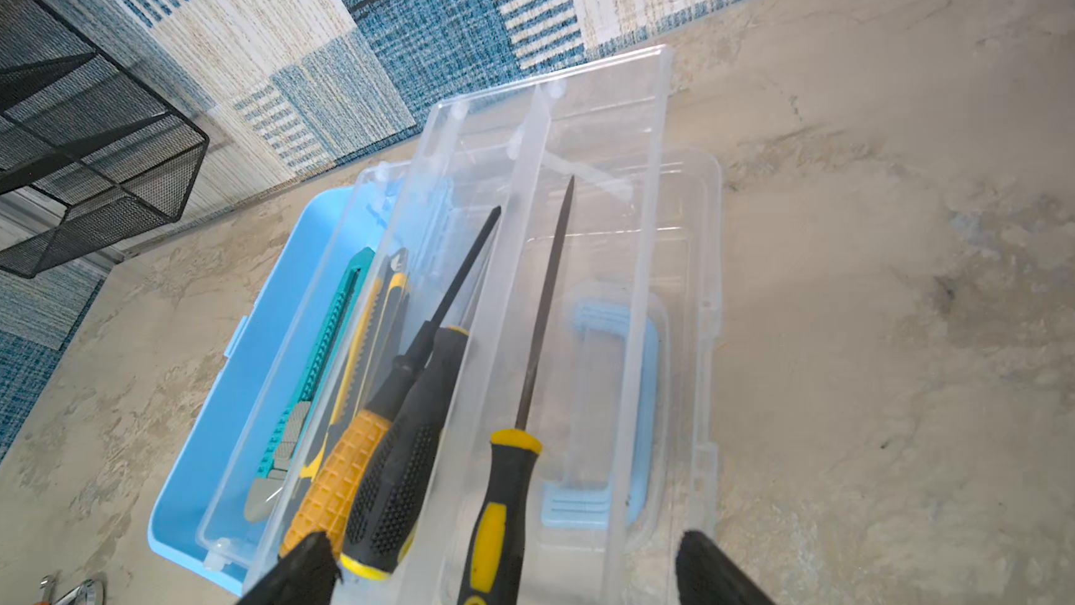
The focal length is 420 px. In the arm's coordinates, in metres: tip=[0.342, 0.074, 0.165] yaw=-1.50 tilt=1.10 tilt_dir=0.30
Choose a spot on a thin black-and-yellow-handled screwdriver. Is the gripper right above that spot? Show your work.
Thin black-and-yellow-handled screwdriver: pixel (499, 535)
Spot straight below the gripper: (623, 593)
Error right in the picture ~ -0.012 m
Error up in the picture ~ 0.009 m
Picture right, in the arm's axes = (cos(yaw), sin(yaw)) = (cos(-1.50), sin(-1.50)) = (0.071, -0.997)
Picture up, in the arm's axes = (-sin(yaw), cos(yaw)) = (0.997, 0.071)
Move = error right * picture right + error up * picture up = -0.012 * (0.071, -0.997) + 0.009 * (0.997, 0.071) = (0.008, 0.013) m
Target = tip + move = (0.342, 0.074) + (0.008, 0.013) = (0.350, 0.087) m
Distance to move = sqrt(0.008**2 + 0.013**2) = 0.015 m
Lined up (within 0.02 m)? 0.015 < 0.02, so yes
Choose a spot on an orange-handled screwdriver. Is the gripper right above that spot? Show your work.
Orange-handled screwdriver: pixel (342, 491)
Spot straight below the gripper: (623, 593)
Error right in the picture ~ -0.069 m
Error up in the picture ~ 0.025 m
Picture right, in the arm's axes = (cos(yaw), sin(yaw)) = (cos(-1.50), sin(-1.50)) = (0.071, -0.997)
Picture up, in the arm's axes = (-sin(yaw), cos(yaw)) = (0.997, 0.071)
Move = error right * picture right + error up * picture up = -0.069 * (0.071, -0.997) + 0.025 * (0.997, 0.071) = (0.020, 0.071) m
Target = tip + move = (0.342, 0.074) + (0.020, 0.071) = (0.362, 0.145) m
Distance to move = sqrt(0.020**2 + 0.071**2) = 0.074 m
Lined up (within 0.02 m)? 0.074 >= 0.02, so no
